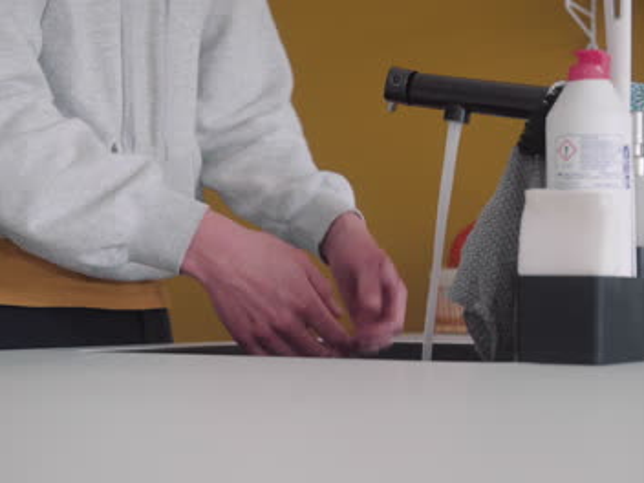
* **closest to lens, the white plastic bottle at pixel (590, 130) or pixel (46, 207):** The white plastic bottle at pixel (590, 130)
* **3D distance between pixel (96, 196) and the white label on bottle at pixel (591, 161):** 2 ft
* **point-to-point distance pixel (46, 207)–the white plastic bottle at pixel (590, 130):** 2 ft
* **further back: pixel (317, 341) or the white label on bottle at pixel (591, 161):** Pixel (317, 341)
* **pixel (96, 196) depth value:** 5 ft
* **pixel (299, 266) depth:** 5 ft
